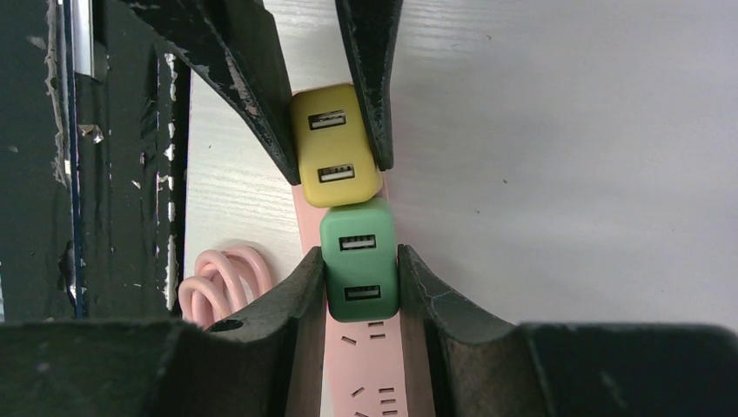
> I'd like to know the width of the yellow plug at (335, 146). [cm]
2.4
> Next: overall length of the yellow plug at (335, 146). [cm]
4.0
> Please report the distance between the lens and the green plug at (358, 266). [cm]
12.9
